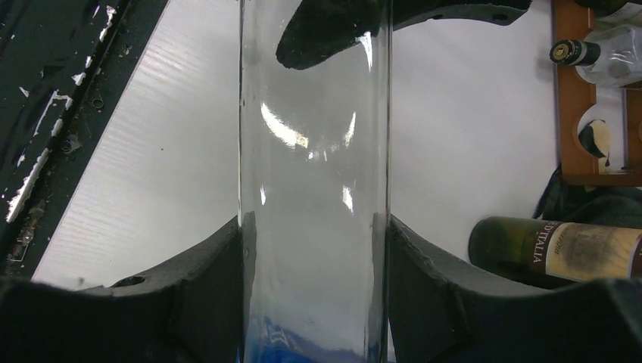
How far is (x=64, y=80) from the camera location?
202 mm

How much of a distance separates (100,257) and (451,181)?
329mm

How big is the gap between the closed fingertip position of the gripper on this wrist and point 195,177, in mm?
127

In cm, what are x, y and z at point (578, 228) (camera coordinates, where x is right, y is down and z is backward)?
(23.5, 4.1, -29.3)

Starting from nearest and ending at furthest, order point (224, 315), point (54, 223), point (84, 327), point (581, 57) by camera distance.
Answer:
point (84, 327)
point (224, 315)
point (54, 223)
point (581, 57)

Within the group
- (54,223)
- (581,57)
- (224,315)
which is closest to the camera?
(224,315)

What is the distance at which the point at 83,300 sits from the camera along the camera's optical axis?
0.139 ft

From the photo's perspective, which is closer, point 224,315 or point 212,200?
point 224,315

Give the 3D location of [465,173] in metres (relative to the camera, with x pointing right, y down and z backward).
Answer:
(0.167, -0.010, -0.371)

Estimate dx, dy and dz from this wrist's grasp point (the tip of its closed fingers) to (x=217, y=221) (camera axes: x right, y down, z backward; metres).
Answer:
(-0.075, 0.012, -0.096)

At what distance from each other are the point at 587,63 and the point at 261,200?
1.621 ft

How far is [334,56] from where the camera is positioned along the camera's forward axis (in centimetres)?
10.8

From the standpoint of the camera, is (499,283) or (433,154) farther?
(433,154)

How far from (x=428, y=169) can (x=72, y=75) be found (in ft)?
1.02

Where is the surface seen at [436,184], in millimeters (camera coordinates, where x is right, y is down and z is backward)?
(125, 2, -350)

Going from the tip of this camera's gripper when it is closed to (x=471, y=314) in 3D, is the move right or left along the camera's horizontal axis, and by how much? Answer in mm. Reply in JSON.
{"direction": "right", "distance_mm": 28}

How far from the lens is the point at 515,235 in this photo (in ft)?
1.09

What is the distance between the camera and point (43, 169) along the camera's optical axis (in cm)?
19.9

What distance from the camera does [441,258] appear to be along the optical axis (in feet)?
0.30

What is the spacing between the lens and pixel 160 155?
0.748ft

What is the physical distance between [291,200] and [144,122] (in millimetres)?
169

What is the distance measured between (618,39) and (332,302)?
542 millimetres

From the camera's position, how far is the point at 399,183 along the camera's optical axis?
12.83 inches

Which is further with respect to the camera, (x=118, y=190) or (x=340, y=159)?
(x=118, y=190)

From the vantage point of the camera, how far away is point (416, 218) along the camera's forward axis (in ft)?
1.10

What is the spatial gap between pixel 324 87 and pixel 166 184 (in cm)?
16.8

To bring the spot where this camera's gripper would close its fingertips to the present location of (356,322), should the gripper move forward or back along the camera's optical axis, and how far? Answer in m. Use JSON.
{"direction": "back", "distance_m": 0.038}
